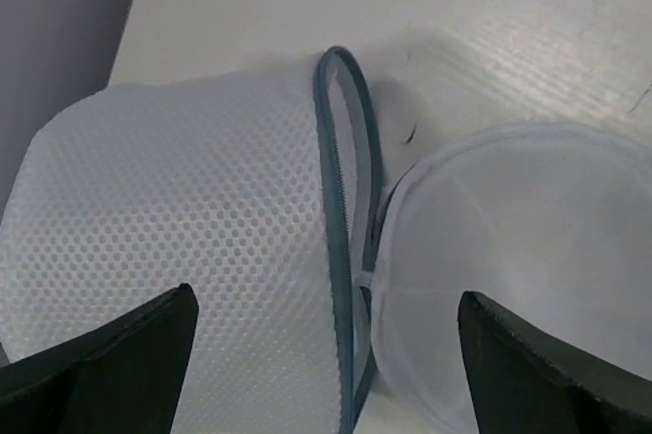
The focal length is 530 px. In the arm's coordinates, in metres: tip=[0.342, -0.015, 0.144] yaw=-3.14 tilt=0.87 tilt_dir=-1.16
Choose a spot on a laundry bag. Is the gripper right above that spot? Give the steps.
Laundry bag: pixel (230, 184)
Spot straight below the gripper: (448, 249)
Gap right in the picture: about -0.049 m
Gap up in the picture: about 0.032 m
Picture right, in the arm's axes = (cos(yaw), sin(yaw)) = (cos(-3.14), sin(-3.14)) = (-1.000, -0.002)
Picture up, in the arm's axes = (-sin(yaw), cos(yaw)) = (0.002, -1.000)
Move = gap right * picture right + gap up * picture up = -0.049 * (-1.000, -0.002) + 0.032 * (0.002, -1.000) = (0.049, -0.032) m
New position = tip + move = (0.342, -0.015) + (0.049, -0.032) = (0.391, -0.047) m
Length of the move = sqrt(0.049^2 + (-0.032)^2) = 0.059 m
Lined up (within 0.02 m)? 0.059 >= 0.02, so no
